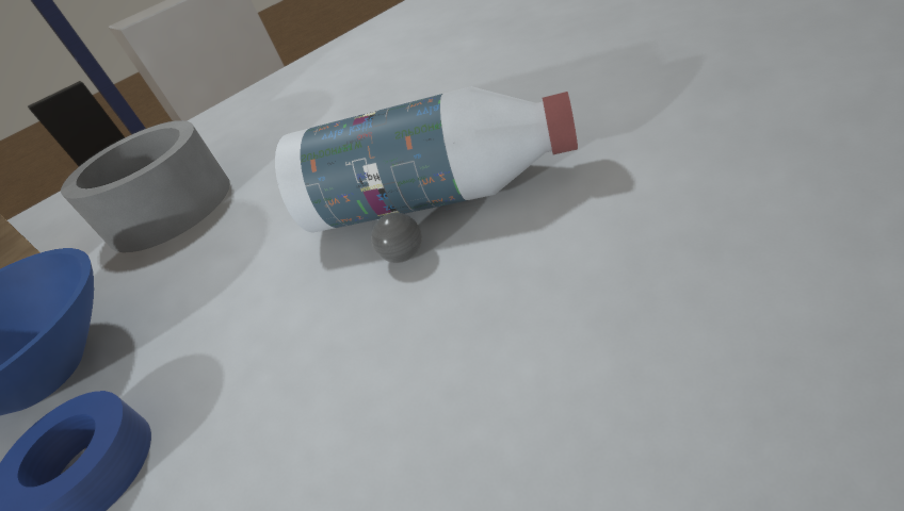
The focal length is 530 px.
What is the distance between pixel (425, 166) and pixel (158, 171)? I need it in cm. 20 cm.
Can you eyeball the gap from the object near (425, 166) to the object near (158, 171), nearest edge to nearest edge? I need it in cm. 10 cm.
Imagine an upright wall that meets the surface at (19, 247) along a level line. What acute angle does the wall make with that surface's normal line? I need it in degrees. 90°.
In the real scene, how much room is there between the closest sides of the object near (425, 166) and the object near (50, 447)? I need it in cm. 12 cm.
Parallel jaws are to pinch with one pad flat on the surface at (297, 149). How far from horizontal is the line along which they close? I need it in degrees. 67°.
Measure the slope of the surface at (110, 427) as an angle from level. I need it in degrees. 0°.
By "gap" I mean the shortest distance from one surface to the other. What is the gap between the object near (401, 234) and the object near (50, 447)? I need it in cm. 13 cm.
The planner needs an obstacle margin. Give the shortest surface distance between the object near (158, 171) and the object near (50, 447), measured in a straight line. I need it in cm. 15 cm.
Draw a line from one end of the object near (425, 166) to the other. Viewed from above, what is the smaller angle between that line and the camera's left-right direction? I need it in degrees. 3°.
